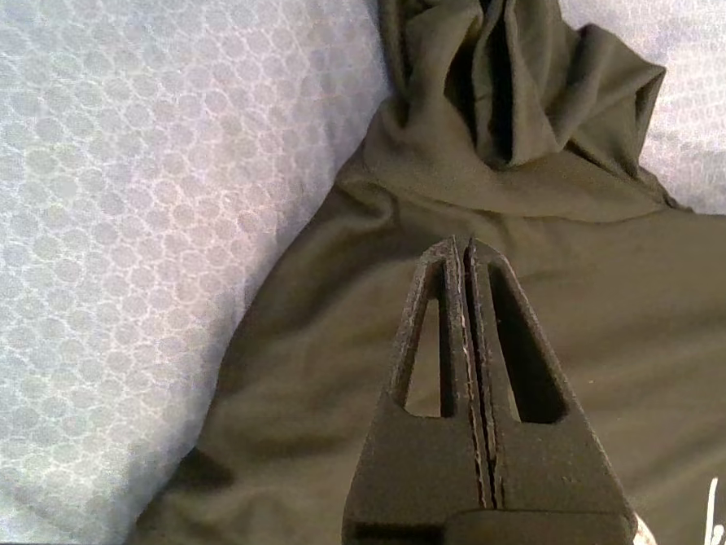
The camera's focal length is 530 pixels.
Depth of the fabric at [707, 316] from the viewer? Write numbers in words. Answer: twenty-five centimetres
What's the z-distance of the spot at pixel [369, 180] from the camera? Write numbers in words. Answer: nineteen centimetres
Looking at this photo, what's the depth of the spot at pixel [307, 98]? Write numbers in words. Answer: nineteen centimetres
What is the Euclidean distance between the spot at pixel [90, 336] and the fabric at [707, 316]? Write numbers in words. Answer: twenty-seven centimetres
